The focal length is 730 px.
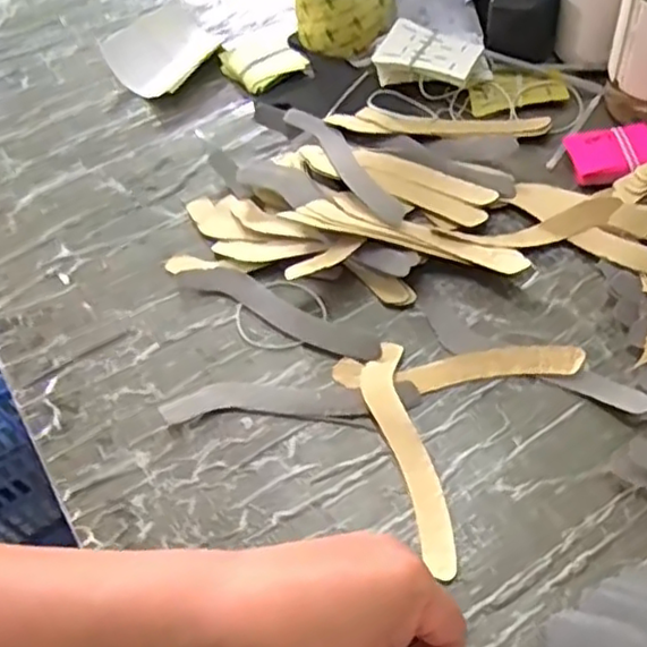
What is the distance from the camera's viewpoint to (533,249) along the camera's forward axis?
502mm

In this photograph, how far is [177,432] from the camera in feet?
1.488

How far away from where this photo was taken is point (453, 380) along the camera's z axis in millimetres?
451

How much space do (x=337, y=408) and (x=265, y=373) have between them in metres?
0.055

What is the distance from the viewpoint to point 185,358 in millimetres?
487

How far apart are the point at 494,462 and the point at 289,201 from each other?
0.236 metres

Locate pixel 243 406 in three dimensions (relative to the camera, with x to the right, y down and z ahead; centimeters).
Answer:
(-4.9, 5.1, 45.9)

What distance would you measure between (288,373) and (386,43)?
1.023ft

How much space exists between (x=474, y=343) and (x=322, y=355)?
0.098 m

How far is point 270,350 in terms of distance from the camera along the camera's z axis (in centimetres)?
48.1

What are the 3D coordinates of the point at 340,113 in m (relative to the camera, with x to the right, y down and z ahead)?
(0.014, -0.168, 0.589)

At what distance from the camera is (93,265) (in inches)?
21.39

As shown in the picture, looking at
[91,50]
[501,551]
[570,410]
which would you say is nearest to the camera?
[501,551]

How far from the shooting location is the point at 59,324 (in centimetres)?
51.8

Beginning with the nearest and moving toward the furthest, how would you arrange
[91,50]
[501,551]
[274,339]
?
[501,551]
[274,339]
[91,50]

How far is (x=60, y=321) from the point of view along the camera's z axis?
519 mm

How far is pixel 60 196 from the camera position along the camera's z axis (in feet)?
1.933

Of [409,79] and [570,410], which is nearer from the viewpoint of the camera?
[570,410]

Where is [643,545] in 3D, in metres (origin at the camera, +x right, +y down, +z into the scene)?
(0.172, 0.120, 0.378)

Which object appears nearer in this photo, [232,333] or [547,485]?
[547,485]

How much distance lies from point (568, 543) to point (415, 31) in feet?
1.423

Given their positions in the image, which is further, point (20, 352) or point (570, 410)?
point (20, 352)

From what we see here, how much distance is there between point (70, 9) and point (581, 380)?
60.5 centimetres
